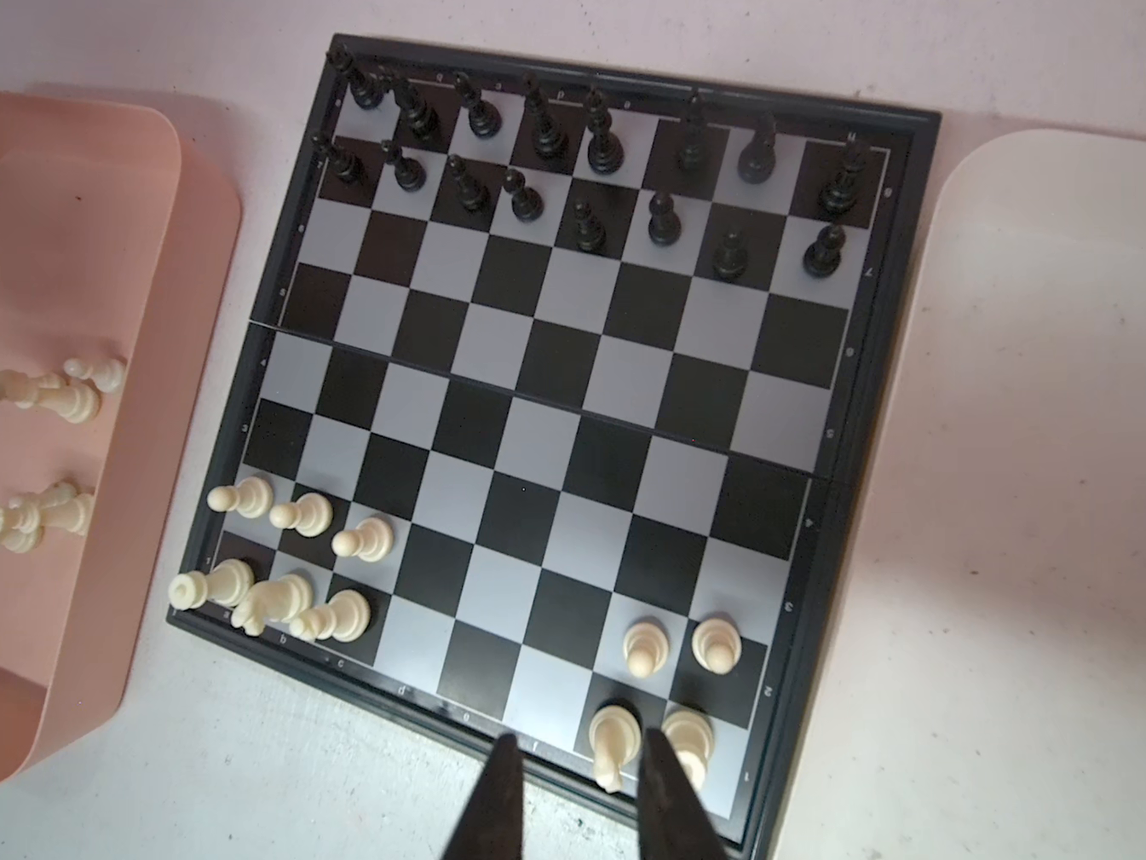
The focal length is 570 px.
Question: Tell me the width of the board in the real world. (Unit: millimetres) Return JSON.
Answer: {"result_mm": 248}

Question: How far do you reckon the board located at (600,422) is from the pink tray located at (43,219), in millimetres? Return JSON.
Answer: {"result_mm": 323}

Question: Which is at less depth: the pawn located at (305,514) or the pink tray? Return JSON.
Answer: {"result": "pawn"}

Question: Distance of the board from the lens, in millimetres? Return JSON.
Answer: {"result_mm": 212}

